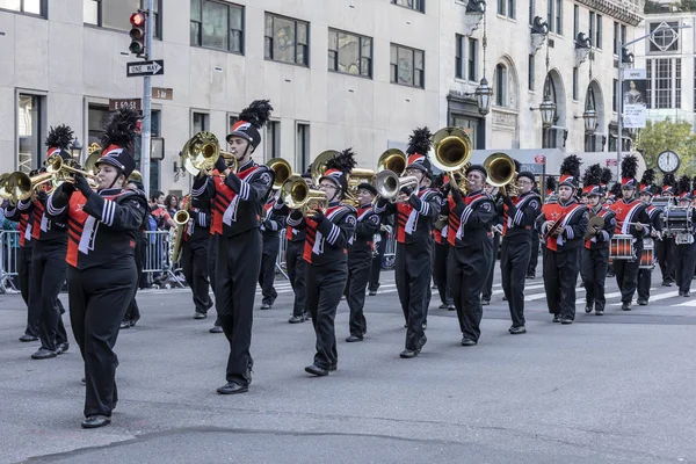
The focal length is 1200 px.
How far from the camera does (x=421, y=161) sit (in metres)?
13.3

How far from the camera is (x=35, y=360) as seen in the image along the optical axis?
11.7 m

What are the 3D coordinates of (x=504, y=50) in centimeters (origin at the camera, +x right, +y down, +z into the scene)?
(622, -724, 4800)

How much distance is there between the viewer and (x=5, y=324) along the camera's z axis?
49.0ft

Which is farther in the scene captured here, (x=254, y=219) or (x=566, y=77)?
(x=566, y=77)

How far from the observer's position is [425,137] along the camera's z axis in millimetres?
13594

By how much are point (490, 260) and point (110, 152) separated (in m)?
5.69

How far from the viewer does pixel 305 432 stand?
818cm

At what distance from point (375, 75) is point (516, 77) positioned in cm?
1177

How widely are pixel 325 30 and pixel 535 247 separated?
14.0 meters

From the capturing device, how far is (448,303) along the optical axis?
17.6 metres

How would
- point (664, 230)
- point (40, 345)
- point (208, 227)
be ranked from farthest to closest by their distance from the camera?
point (664, 230), point (208, 227), point (40, 345)

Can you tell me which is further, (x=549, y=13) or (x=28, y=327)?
(x=549, y=13)

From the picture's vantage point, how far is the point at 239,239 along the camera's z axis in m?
9.86

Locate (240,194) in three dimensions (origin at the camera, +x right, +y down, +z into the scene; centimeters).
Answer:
(-84, -30, 946)

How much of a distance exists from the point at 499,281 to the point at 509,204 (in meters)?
10.3

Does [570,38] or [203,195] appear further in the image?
[570,38]

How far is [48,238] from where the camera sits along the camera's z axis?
11.8 metres

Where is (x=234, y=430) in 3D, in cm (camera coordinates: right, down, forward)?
(-77, 136, 822)

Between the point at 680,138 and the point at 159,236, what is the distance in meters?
47.0

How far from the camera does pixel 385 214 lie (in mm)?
12445

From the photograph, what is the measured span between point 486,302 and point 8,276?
308 inches

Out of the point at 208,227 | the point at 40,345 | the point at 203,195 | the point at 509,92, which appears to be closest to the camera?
the point at 203,195
